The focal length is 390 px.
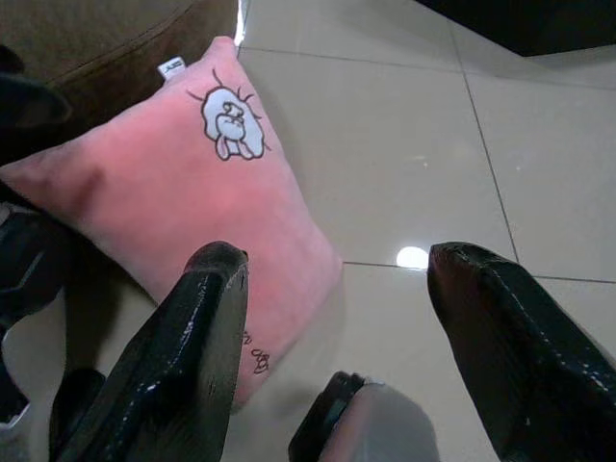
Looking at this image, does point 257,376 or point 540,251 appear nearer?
point 257,376

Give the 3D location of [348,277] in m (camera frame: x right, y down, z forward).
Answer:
(0.067, 0.080, 0.617)

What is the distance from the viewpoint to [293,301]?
503mm

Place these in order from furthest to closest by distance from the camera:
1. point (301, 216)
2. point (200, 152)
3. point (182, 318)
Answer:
1. point (301, 216)
2. point (200, 152)
3. point (182, 318)

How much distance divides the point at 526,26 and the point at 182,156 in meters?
0.940

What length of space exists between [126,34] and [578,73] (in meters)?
1.022

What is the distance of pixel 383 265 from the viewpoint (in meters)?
0.636

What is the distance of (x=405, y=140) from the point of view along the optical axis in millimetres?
780

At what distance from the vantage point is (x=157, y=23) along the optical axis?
0.367 m

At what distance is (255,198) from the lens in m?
0.426

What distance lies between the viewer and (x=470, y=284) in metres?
0.079

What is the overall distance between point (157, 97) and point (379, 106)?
0.548 metres

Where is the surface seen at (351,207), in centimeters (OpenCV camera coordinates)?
(7.9, -3.5, 68.6)

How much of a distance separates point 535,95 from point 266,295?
0.789m

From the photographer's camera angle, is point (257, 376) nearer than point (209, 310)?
No

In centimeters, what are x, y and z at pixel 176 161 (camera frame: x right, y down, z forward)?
(-12.6, -6.4, 37.7)

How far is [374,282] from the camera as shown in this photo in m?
0.618

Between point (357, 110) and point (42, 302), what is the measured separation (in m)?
0.650

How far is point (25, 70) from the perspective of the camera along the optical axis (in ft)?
0.955

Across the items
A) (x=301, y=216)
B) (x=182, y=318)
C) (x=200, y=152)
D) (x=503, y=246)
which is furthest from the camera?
(x=503, y=246)

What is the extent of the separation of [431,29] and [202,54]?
71.7 centimetres

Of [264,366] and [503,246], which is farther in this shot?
[503,246]

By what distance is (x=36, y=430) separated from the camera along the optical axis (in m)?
0.401
